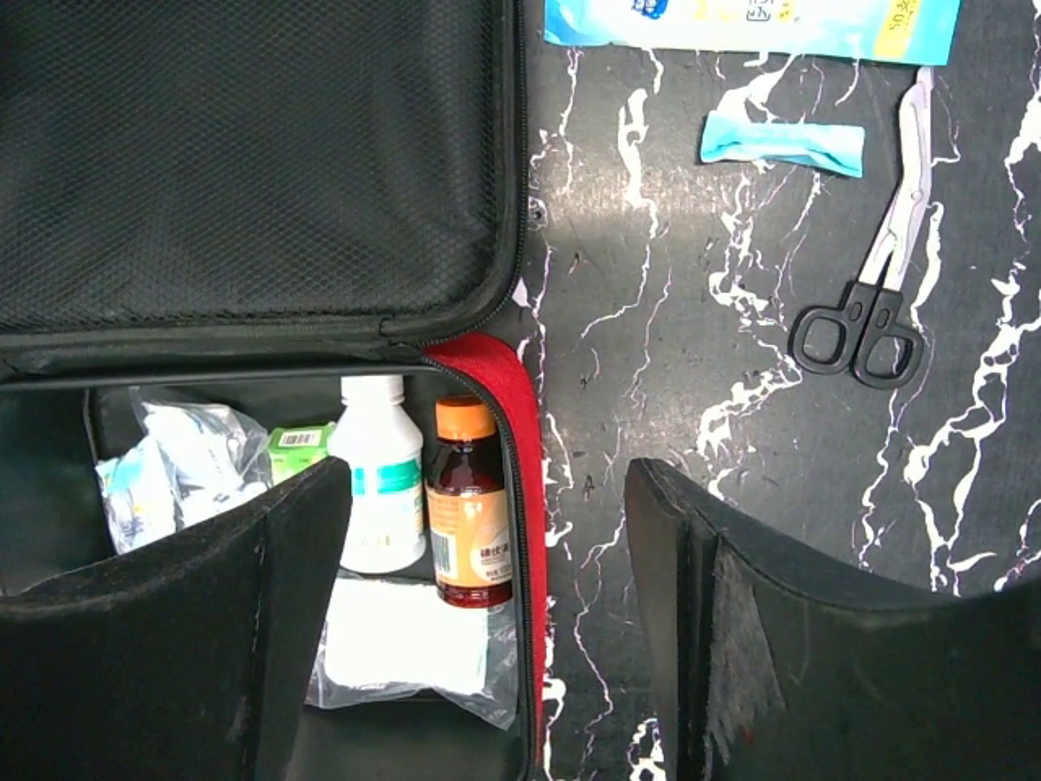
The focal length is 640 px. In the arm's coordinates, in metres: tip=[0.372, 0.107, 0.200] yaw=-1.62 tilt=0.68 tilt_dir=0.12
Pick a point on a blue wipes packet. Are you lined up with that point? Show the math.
Blue wipes packet: at (890, 31)
Going straight down, the gripper lands at: (543, 352)
Gap right in the image ≈ 0.149 m
Gap up in the image ≈ 0.146 m
Image right, in the arm's axes = (cos(yaw), sin(yaw)) = (cos(-1.62), sin(-1.62)) = (-0.049, -0.999)
Image up, in the arm's axes = (-sin(yaw), cos(yaw)) = (0.999, -0.049)
Move = gap right * image right + gap up * image up = 0.149 * (-0.049, -0.999) + 0.146 * (0.999, -0.049) = (0.139, -0.156) m
Goal = tip + move = (0.372, 0.107) + (0.139, -0.156) = (0.511, -0.049) m
Distance to move = sqrt(0.139^2 + (-0.156)^2) = 0.209 m
Lined up (within 0.02 m)? 0.209 >= 0.02, so no
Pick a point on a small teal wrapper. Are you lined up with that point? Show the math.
Small teal wrapper: at (833, 147)
Going straight down, the gripper lands at: (543, 352)
Gap right in the image ≈ 0.132 m
Gap up in the image ≈ 0.100 m
Image right, in the arm's axes = (cos(yaw), sin(yaw)) = (cos(-1.62), sin(-1.62)) = (-0.049, -0.999)
Image up, in the arm's axes = (-sin(yaw), cos(yaw)) = (0.999, -0.049)
Move = gap right * image right + gap up * image up = 0.132 * (-0.049, -0.999) + 0.100 * (0.999, -0.049) = (0.093, -0.137) m
Goal = tip + move = (0.372, 0.107) + (0.093, -0.137) = (0.465, -0.030) m
Distance to move = sqrt(0.093^2 + (-0.137)^2) = 0.166 m
Lined up (within 0.02 m)? 0.166 >= 0.02, so no
